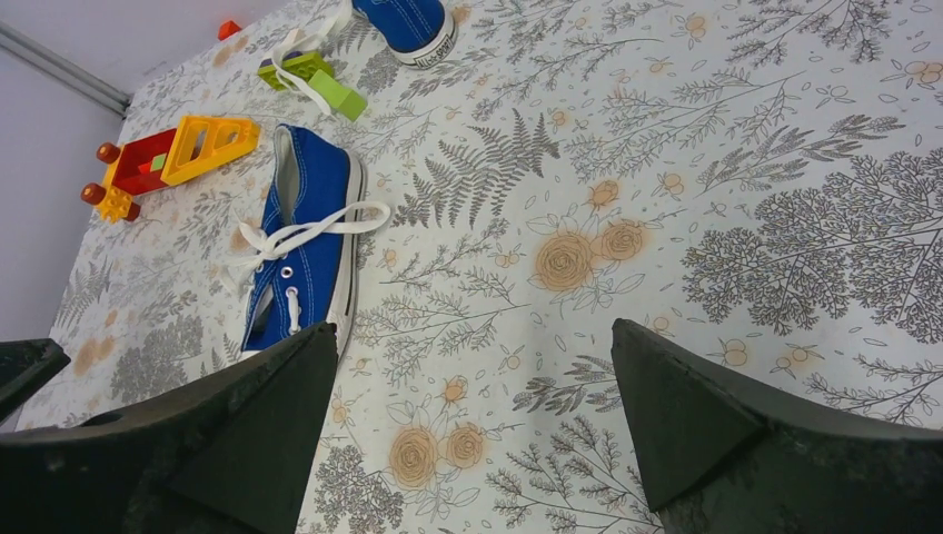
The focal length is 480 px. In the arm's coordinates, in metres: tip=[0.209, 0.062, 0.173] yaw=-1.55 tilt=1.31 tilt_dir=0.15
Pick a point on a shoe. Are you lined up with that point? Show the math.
Shoe: pixel (303, 266)
Where the gripper would land, going straight down: (607, 401)
Gap right in the image ≈ -0.229 m
Gap up in the image ≈ 0.120 m
Image right, in the arm's axes = (cos(yaw), sin(yaw)) = (cos(-1.55), sin(-1.55)) = (0.021, -1.000)
Image up, in the arm's axes = (-sin(yaw), cos(yaw)) = (1.000, 0.021)
Move = gap right × image right + gap up × image up = -0.229 × (0.021, -1.000) + 0.120 × (1.000, 0.021) = (0.115, 0.232) m
Target = tip + move = (0.209, 0.062) + (0.115, 0.232) = (0.324, 0.294) m
Distance to move = √(0.115² + 0.232²) = 0.259 m
Lined up (within 0.02 m)? 0.259 ≥ 0.02, so no
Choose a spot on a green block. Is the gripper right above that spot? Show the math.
Green block: pixel (341, 97)
Where the gripper would land, going straight down: (607, 401)
Gap right in the image ≈ -0.231 m
Gap up in the image ≈ 0.319 m
Image right, in the arm's axes = (cos(yaw), sin(yaw)) = (cos(-1.55), sin(-1.55)) = (0.021, -1.000)
Image up, in the arm's axes = (-sin(yaw), cos(yaw)) = (1.000, 0.021)
Move = gap right × image right + gap up × image up = -0.231 × (0.021, -1.000) + 0.319 × (1.000, 0.021) = (0.314, 0.238) m
Target = tip + move = (0.209, 0.062) + (0.314, 0.238) = (0.523, 0.300) m
Distance to move = √(0.314² + 0.238²) = 0.394 m
Lined up (within 0.02 m)? 0.394 ≥ 0.02, so no
